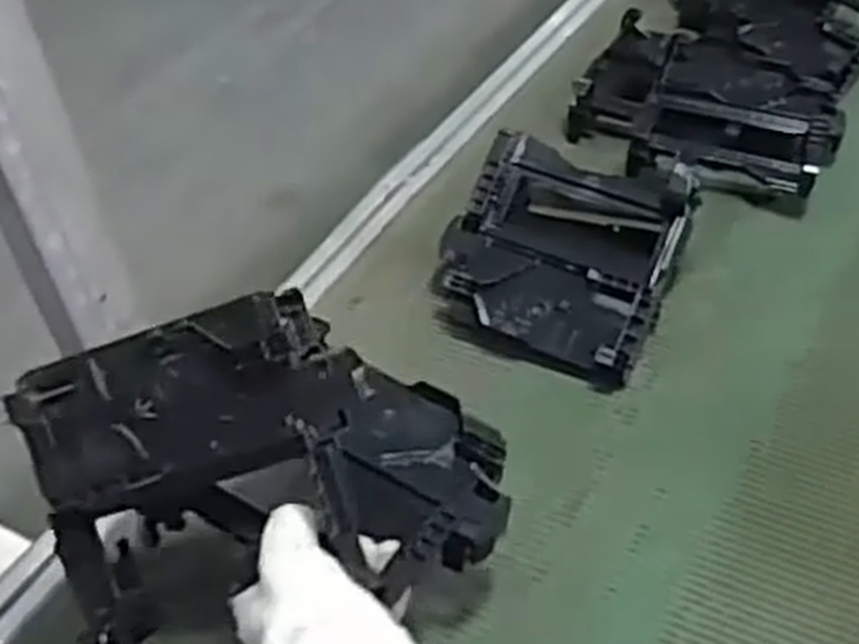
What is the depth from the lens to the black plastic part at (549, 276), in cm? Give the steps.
Edges: (443, 233), (659, 317)
Actual size across the line of sight ≈ 18.7 cm
Apparent size = √((659 - 443)² + (317 - 233)²) = 232 px
Focal length ≈ 1070 px
Depth = focal length · actual size / apparent size = 1070 · 18.7 / 232 = 86.2 cm
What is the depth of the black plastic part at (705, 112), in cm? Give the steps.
Edges: (585, 72), (829, 165)
Actual size across the line of sight ≈ 25.1 cm
Apparent size = √((829 - 585)² + (165 - 72)²) = 261 px
Depth = focal length · actual size / apparent size = 1070 · 25.1 / 261 = 102.9 cm
